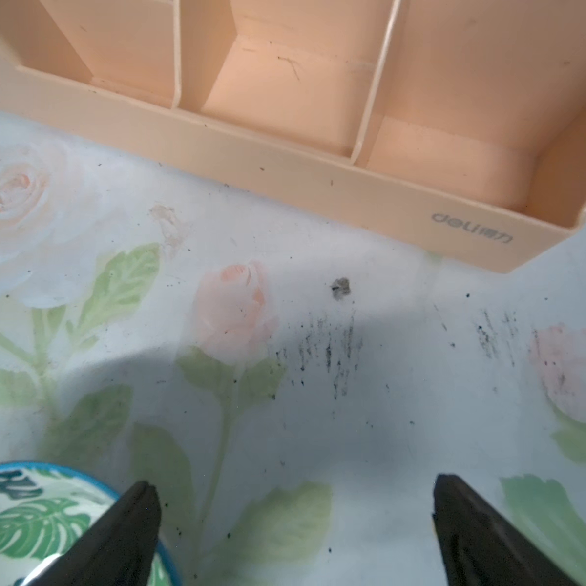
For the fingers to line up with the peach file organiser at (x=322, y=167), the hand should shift 1.4cm to the right.
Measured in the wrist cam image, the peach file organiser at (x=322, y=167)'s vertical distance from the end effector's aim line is 7.3cm up.
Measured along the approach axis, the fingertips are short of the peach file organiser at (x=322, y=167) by 8.3cm.
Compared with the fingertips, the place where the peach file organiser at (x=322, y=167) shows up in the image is higher.
